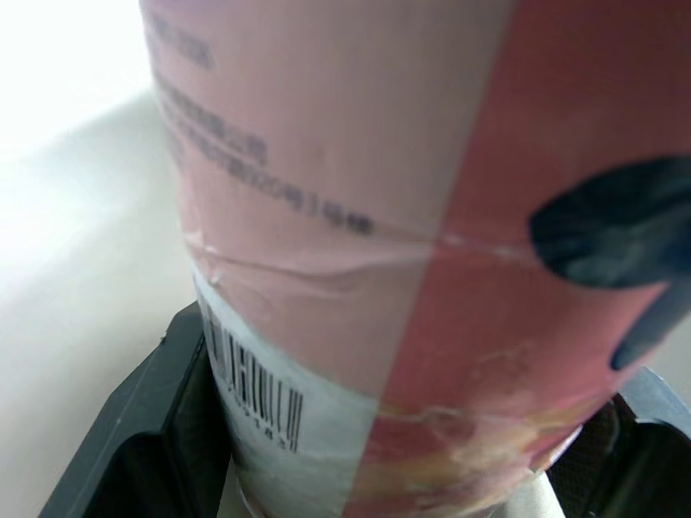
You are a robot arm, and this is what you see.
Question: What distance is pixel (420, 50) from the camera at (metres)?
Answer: 0.037

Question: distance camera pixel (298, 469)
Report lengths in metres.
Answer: 0.060

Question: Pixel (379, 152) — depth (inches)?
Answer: 1.6

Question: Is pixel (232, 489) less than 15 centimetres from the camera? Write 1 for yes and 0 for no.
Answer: 1

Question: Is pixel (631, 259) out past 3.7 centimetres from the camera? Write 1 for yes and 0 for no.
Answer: 1

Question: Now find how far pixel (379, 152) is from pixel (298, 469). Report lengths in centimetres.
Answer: 4.5

